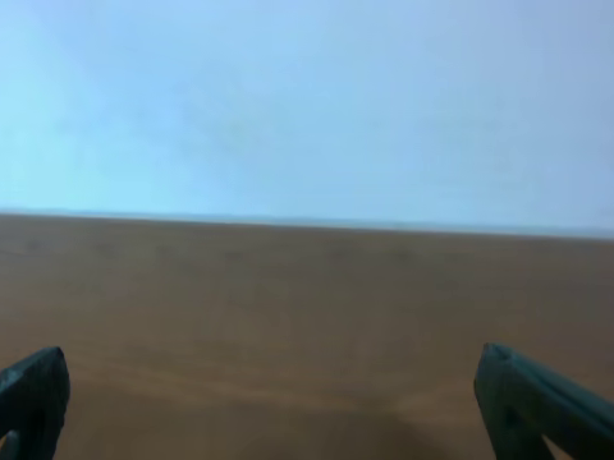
> How far is the surface at (326, 174) from the pale wall at (273, 104)?
12.6 centimetres
> Distance of the surface at (326, 174) from the lens?
61.1 centimetres
> From where the camera is, is the surface at (431, 230) the more distant one compared to the surface at (118, 31)? (yes/no)
Yes
